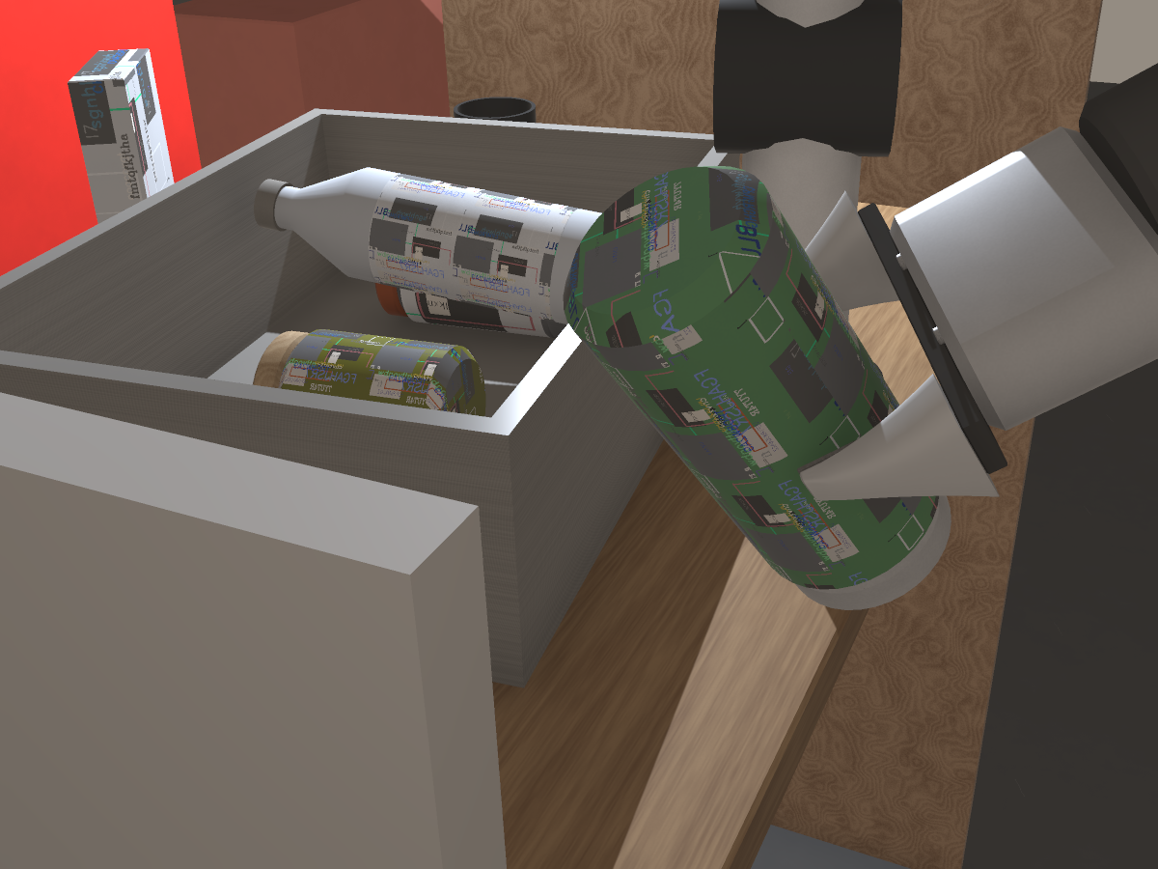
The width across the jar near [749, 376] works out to 6.0 centimetres.
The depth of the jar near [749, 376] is 33.6 centimetres.
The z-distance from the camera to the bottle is 73.7 centimetres.
